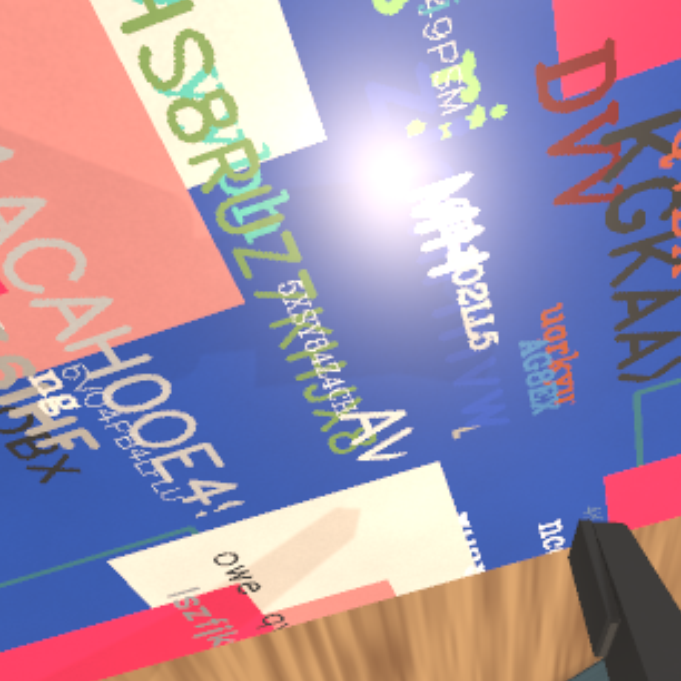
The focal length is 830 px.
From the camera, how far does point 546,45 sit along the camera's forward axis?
10.3 cm

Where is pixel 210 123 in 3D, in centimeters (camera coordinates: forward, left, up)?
(10.3, 1.6, 2.7)

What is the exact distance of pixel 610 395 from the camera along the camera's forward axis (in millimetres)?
150

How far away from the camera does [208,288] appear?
0.121 m

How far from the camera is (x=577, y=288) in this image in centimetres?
13.1

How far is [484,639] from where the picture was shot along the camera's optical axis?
231 millimetres

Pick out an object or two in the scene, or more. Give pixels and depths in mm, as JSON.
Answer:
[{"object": "book", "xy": [288, 172], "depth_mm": 110}]

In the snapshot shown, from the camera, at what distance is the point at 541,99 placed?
0.108m

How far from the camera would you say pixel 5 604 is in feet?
0.550

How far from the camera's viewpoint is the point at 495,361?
0.140 metres

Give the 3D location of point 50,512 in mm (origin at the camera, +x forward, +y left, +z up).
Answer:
(150, 53, -32)
